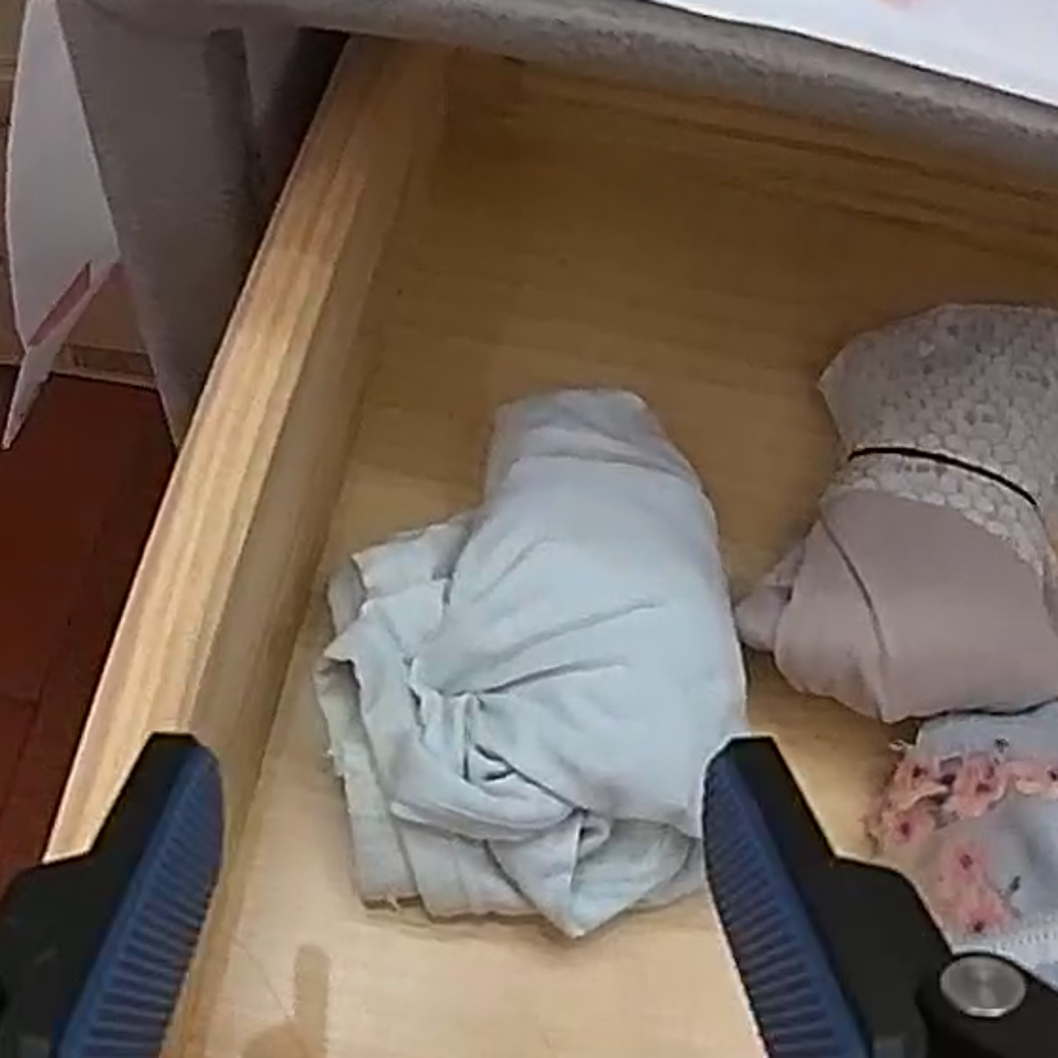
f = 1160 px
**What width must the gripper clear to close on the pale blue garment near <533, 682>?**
It's about 8.4cm across.

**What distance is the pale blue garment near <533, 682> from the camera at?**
22.0cm.

